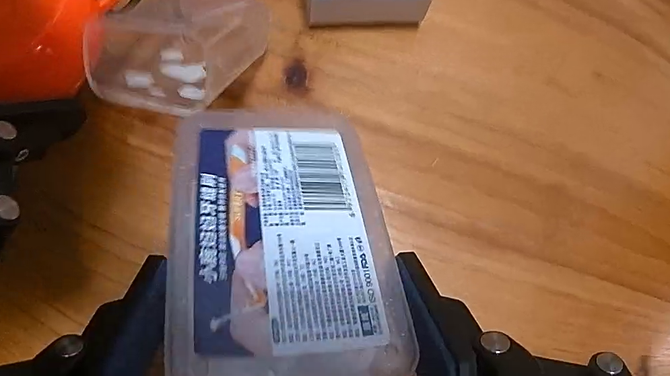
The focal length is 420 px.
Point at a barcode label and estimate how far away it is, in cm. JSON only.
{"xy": [319, 168], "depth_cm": 11.8}
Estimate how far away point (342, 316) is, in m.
0.089
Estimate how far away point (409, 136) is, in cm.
16.5
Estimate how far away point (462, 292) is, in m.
0.142
